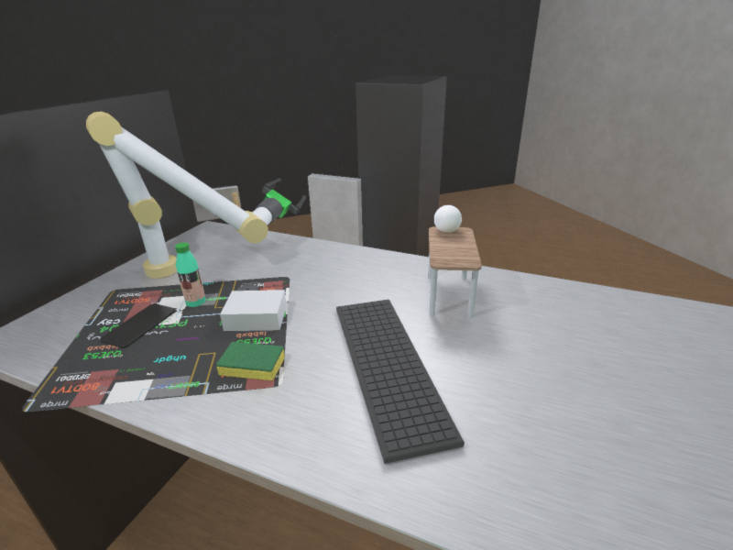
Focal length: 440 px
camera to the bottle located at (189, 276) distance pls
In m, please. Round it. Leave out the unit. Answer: 1.03
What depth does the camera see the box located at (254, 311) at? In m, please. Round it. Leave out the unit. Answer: 0.96
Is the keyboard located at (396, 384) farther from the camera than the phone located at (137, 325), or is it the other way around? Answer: phone
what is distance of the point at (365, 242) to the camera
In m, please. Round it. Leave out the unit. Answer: 2.83
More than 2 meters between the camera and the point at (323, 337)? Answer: No.
